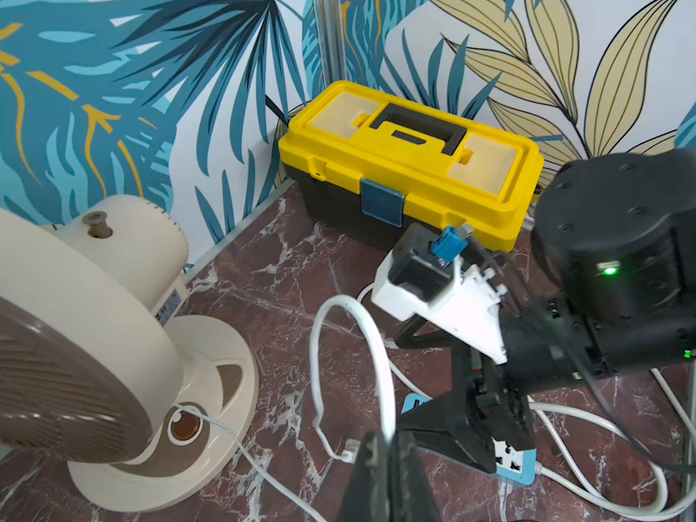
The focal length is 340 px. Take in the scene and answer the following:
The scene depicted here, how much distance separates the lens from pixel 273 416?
0.451 metres

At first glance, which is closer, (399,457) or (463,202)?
(399,457)

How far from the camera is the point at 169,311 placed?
394mm

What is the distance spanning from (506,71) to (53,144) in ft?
1.924

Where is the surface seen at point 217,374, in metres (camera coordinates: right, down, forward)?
(-0.167, 0.138, 0.465)

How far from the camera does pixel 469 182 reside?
402 millimetres

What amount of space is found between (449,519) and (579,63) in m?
0.563

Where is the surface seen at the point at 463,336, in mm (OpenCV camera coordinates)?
(71, 43, 199)

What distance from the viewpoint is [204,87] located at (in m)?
0.509

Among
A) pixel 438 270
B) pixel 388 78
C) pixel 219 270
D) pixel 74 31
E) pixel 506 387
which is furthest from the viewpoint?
pixel 388 78

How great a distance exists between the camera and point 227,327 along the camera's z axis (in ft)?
1.654

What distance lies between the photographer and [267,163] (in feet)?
2.188

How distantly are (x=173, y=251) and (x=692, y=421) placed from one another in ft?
2.131

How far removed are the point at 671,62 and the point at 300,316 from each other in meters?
0.576

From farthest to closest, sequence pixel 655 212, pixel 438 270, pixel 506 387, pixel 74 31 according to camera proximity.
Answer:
pixel 74 31, pixel 506 387, pixel 438 270, pixel 655 212

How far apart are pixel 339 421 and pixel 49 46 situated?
1.602ft

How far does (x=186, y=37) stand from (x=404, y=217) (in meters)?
0.359

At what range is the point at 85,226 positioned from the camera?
32.0 cm

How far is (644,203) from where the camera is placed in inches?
5.06

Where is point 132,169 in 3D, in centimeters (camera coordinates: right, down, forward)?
(-28.0, -11.4, 47.8)

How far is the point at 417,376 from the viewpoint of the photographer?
1.502 ft

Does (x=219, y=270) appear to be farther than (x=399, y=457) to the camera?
Yes

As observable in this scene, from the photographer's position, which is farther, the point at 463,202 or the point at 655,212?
the point at 463,202
